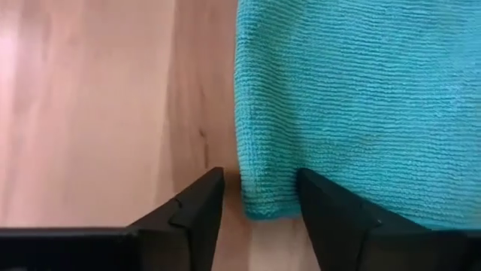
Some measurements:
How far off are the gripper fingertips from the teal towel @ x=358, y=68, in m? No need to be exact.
0.07

